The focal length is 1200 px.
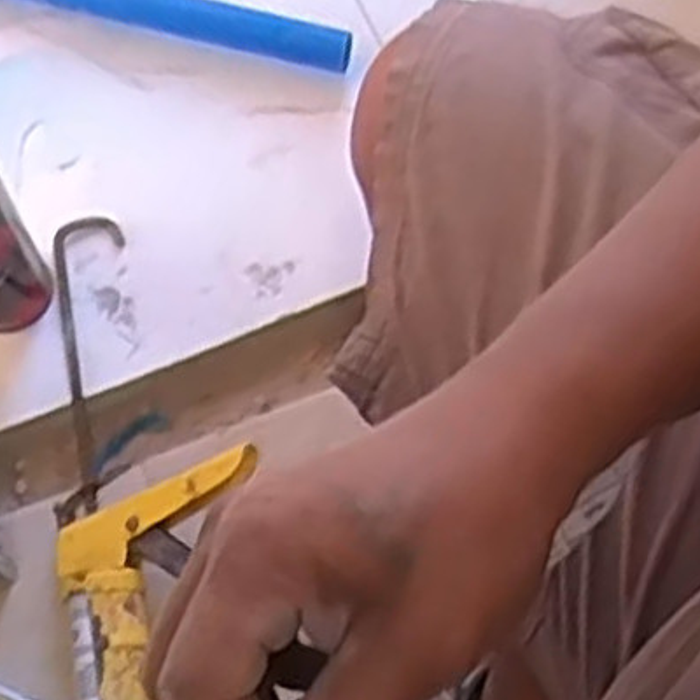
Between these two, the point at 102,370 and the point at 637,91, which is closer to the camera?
the point at 637,91

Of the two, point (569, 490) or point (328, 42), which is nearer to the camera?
point (569, 490)

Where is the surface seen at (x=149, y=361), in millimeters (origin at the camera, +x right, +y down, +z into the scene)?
(-141, 9, 856)

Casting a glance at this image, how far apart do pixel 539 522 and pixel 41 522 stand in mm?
580

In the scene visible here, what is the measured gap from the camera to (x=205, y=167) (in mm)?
910

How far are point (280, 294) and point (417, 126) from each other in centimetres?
36.3

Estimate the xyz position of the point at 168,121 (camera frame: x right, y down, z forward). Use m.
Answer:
(-0.136, -0.171, 0.927)

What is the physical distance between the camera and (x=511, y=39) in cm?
52.3

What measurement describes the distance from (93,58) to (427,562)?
0.73 meters

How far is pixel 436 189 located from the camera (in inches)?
20.47

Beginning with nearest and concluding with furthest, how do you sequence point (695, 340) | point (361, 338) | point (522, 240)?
point (695, 340) → point (522, 240) → point (361, 338)

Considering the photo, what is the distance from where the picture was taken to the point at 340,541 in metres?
0.30

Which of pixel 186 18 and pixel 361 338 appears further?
pixel 186 18

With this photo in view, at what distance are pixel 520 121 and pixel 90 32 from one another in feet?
1.73

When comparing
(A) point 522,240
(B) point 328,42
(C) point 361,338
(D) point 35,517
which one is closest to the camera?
(A) point 522,240

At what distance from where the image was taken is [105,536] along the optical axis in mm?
783

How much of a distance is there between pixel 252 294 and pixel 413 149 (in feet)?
1.19

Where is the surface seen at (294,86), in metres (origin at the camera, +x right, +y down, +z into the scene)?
(-0.041, -0.197, 0.925)

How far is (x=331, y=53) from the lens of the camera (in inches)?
36.08

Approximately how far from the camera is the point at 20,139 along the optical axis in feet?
3.01

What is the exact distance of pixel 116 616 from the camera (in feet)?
2.50

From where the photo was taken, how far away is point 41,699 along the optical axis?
0.79 m

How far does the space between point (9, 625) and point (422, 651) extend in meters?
0.58
